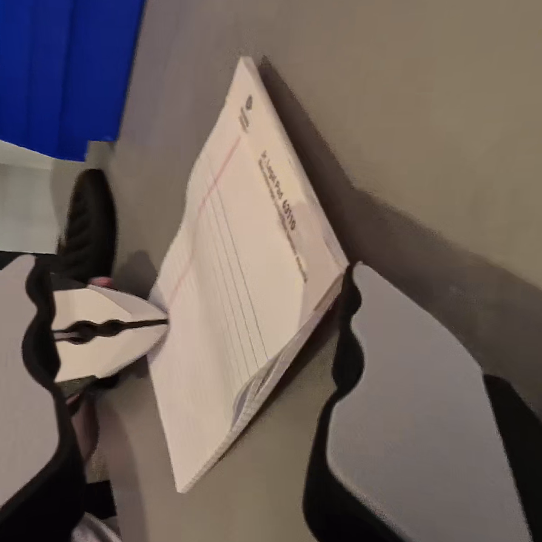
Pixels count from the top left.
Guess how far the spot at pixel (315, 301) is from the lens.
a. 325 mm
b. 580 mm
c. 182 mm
c. 182 mm
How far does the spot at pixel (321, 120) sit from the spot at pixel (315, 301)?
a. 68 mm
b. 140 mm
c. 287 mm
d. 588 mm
a. 68 mm
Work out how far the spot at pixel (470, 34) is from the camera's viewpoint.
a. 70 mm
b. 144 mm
b. 144 mm
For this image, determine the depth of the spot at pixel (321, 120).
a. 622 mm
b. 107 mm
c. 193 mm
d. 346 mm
c. 193 mm
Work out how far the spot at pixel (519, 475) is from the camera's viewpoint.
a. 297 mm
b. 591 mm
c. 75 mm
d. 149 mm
c. 75 mm
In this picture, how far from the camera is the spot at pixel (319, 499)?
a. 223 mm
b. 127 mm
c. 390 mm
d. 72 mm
d. 72 mm
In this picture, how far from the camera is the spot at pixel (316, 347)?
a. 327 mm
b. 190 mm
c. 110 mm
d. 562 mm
b. 190 mm
